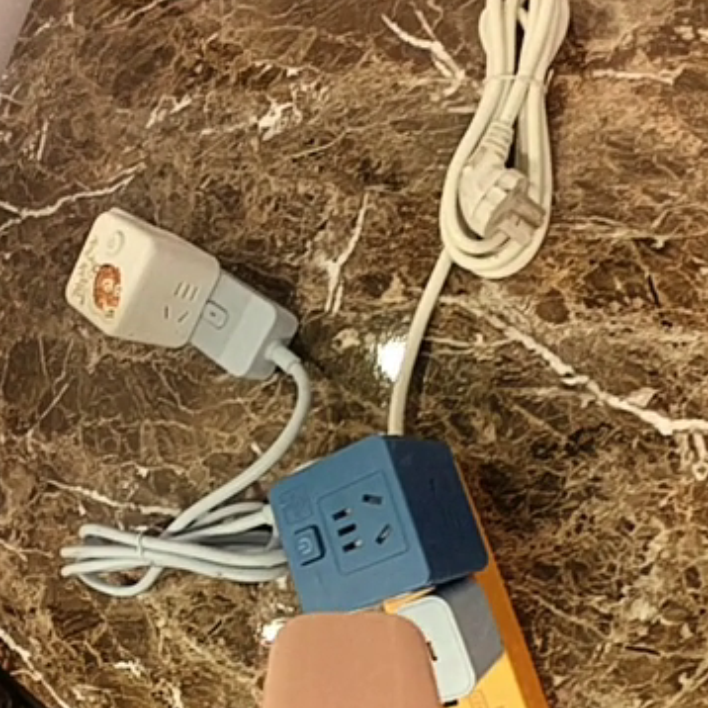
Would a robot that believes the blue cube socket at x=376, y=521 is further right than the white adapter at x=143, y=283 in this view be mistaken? no
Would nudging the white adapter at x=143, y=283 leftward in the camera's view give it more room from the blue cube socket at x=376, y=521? yes
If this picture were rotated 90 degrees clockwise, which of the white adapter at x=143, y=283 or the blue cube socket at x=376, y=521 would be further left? the blue cube socket
